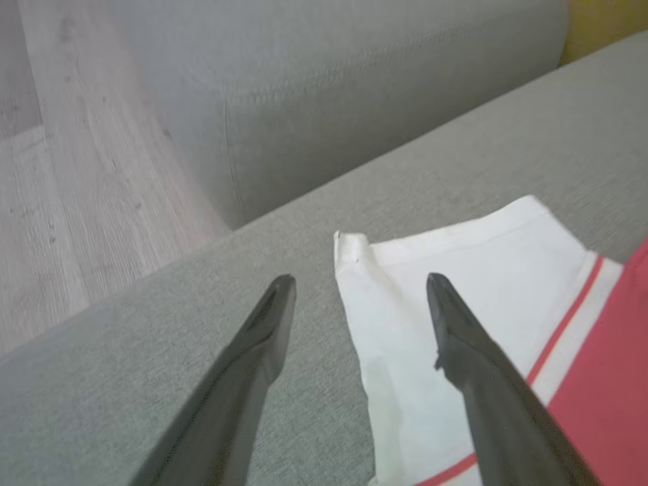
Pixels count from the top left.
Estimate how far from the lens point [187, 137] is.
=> 389mm
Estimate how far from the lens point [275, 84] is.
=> 327mm
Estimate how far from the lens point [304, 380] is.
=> 155mm
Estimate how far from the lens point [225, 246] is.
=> 215mm
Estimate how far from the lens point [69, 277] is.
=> 607mm
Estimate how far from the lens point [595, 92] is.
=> 260mm
